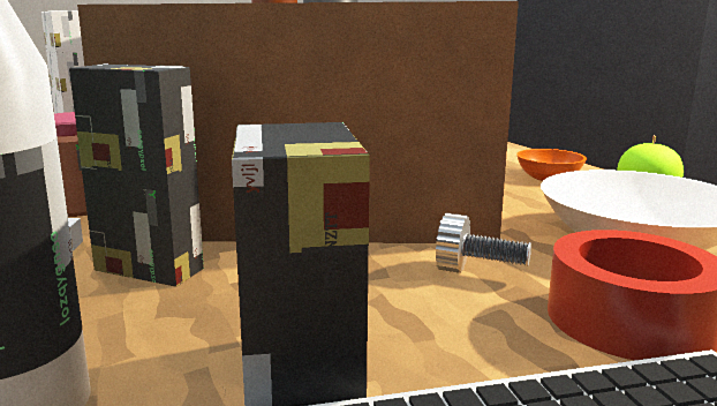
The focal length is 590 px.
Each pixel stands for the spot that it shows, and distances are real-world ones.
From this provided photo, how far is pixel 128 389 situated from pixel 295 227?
0.503ft

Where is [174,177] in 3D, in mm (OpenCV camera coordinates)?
(-143, -20, 452)

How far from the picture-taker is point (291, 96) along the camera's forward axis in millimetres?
525

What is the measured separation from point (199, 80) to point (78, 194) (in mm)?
213

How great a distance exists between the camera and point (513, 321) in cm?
42.9

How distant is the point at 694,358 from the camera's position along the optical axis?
1.169ft

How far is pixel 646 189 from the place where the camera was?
638 millimetres

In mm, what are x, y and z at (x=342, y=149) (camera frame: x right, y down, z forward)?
(-8, -26, 290)

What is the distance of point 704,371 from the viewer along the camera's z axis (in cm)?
34.7

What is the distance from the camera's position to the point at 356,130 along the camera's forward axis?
535mm

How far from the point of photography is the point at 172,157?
446 millimetres

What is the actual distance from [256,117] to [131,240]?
0.501 ft

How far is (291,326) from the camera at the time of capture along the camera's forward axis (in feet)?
0.990

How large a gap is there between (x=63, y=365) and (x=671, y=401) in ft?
1.043

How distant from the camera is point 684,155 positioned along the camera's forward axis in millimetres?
1478

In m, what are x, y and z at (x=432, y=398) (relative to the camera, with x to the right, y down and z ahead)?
(0.038, 0.102, 0.314)
